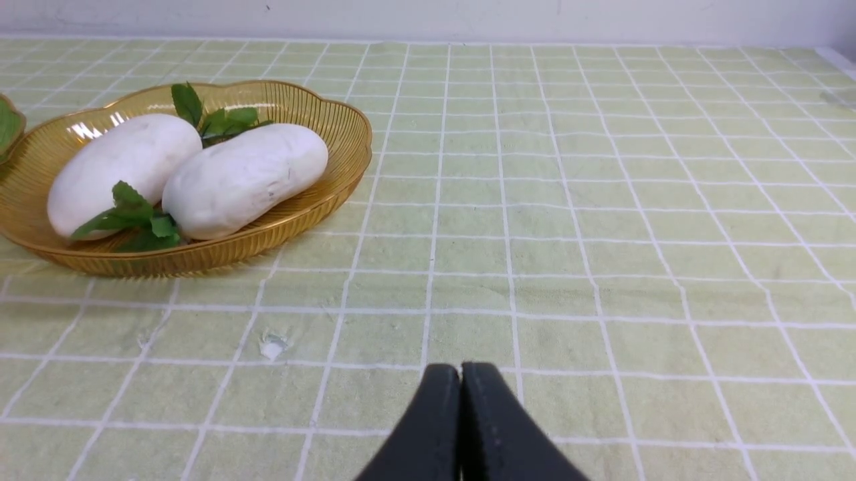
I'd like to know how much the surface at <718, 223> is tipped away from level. roughly 0 degrees
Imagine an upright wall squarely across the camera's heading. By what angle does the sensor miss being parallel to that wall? roughly 35 degrees
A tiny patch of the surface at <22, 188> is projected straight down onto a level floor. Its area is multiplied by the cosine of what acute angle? roughly 41 degrees
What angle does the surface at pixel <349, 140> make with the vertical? roughly 49 degrees
